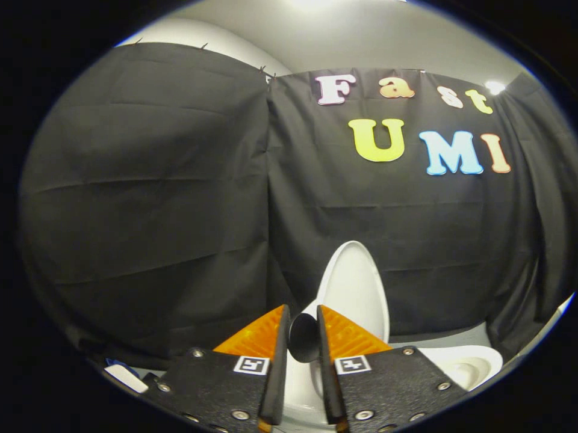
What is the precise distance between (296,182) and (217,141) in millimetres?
519

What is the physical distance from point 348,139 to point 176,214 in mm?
986

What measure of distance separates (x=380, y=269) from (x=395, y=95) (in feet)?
4.17

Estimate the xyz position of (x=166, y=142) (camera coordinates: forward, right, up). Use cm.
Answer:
(62.3, -49.4, 34.1)

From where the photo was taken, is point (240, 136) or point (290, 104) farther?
point (290, 104)

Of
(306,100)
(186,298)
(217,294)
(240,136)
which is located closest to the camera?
(186,298)

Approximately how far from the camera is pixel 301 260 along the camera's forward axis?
111.3cm

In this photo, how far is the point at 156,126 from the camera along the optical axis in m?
0.57

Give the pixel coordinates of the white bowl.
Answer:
(467,363)

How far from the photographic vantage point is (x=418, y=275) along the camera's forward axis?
854 millimetres

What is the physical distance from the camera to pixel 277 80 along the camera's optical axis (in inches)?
47.26

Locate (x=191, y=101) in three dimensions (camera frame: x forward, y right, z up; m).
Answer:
(0.693, -0.474, 0.619)

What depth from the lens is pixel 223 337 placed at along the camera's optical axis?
28.34 inches

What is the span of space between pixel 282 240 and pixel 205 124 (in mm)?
834

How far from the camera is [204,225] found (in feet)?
2.54

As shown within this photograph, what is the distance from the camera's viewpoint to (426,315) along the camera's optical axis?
80.6cm

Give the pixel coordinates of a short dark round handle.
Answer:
(304,337)

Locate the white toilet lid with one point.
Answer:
(356,282)

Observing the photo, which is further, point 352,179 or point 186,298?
point 352,179

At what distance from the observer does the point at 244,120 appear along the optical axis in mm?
988
